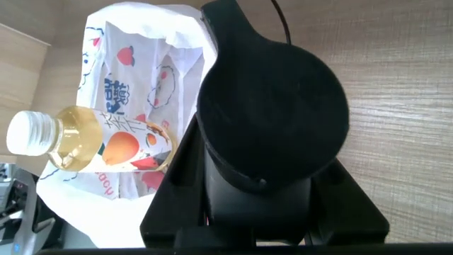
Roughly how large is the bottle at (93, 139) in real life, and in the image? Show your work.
Physical size: about 18.6 cm
Endpoints: (7, 136), (175, 142)
Size in the image = sqrt((175 - 7)^2 + (142 - 136)^2) = 168 px
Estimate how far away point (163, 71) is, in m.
0.38
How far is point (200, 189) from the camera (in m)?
0.08
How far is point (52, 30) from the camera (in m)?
0.62
